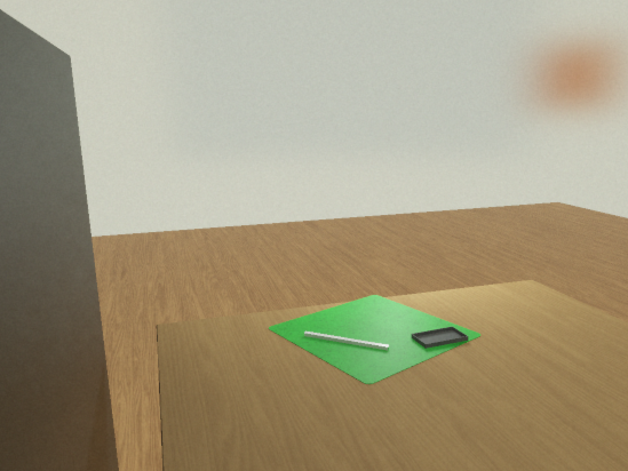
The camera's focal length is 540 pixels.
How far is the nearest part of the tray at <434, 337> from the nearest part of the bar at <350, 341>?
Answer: Roughly 7.0 centimetres
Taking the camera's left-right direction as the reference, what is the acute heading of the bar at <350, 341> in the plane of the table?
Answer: Roughly 23°
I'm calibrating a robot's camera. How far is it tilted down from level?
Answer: Roughly 14°
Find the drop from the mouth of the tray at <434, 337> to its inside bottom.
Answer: Roughly 0.8 centimetres
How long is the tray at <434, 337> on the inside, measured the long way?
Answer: Roughly 10.3 centimetres
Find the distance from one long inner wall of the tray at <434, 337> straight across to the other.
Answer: Roughly 5.4 centimetres
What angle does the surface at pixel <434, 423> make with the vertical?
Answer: Roughly 90°
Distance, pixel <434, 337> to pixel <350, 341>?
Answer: Roughly 18.5 centimetres
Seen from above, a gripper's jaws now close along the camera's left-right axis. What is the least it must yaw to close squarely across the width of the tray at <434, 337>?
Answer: Roughly 69°
